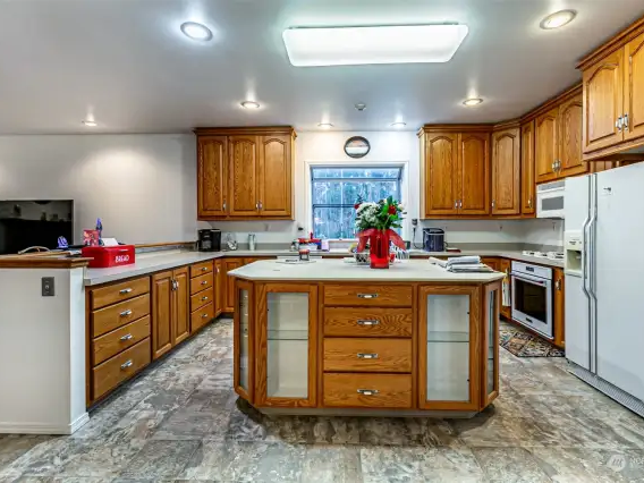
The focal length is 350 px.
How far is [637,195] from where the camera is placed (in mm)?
2097

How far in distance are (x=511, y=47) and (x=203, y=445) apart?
3309mm

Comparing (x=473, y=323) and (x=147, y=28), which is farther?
(x=147, y=28)

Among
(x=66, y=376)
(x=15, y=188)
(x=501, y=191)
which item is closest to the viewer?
(x=66, y=376)

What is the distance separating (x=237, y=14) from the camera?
7.31ft

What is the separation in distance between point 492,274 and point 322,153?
341cm

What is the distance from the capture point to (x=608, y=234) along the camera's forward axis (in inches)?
92.5

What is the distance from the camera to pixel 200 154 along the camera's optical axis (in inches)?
187

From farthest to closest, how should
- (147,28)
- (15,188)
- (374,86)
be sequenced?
(15,188)
(374,86)
(147,28)

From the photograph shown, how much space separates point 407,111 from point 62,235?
4.99 m

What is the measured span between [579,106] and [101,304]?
4281 millimetres

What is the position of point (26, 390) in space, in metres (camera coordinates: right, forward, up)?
(-1.67, 2.04, -0.84)

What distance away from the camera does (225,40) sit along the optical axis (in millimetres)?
2528

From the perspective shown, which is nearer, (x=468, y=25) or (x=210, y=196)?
(x=468, y=25)

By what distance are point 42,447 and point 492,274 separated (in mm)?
2665

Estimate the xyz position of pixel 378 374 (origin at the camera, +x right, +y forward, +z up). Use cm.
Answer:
(33, 207, -78)

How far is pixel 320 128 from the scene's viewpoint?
15.9 ft

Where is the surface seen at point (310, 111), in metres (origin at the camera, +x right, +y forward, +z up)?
(-0.14, 4.11, 1.50)

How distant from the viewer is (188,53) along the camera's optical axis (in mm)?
2723

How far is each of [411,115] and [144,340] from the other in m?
3.64

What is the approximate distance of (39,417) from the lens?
204 cm

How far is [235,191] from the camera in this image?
473 centimetres

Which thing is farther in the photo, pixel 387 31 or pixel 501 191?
pixel 501 191
